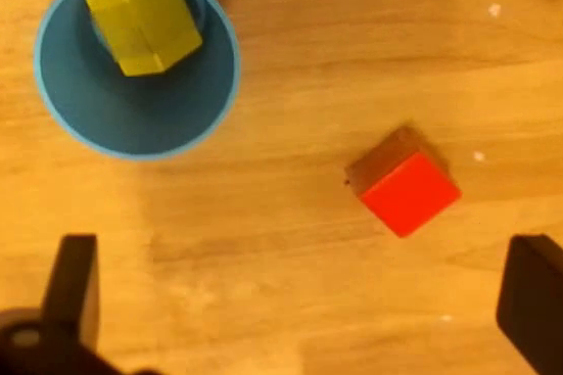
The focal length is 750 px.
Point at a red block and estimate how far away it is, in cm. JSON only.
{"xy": [404, 185], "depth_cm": 36.8}
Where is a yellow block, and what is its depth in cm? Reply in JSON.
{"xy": [144, 27], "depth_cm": 30.9}
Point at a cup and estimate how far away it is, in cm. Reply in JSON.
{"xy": [134, 127], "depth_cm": 31.9}
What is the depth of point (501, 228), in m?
0.411
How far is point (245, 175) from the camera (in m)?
0.400
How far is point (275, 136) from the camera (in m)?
0.389
